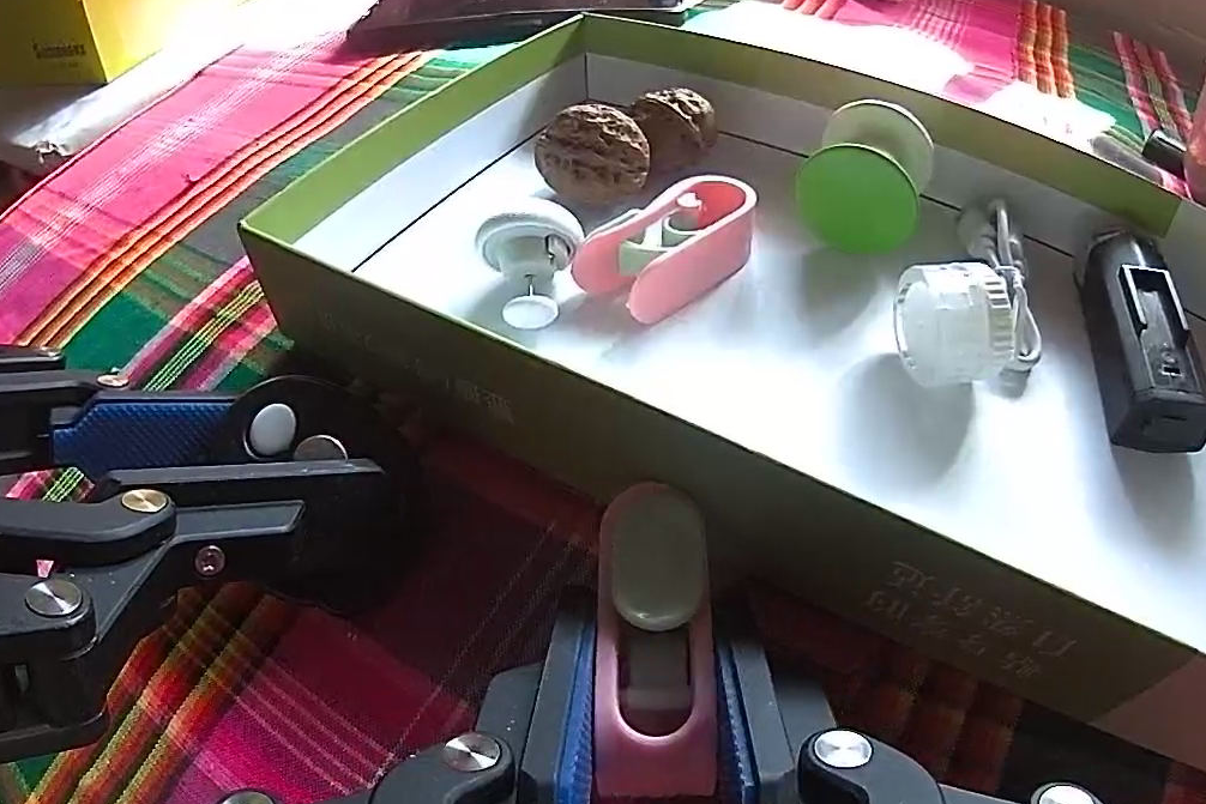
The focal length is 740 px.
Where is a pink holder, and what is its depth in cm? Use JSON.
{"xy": [633, 765], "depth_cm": 10.0}
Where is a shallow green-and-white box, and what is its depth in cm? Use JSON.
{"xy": [1159, 597], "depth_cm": 12.6}
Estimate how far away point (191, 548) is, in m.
0.091
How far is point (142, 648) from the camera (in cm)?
12.3
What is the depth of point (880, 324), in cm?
17.6
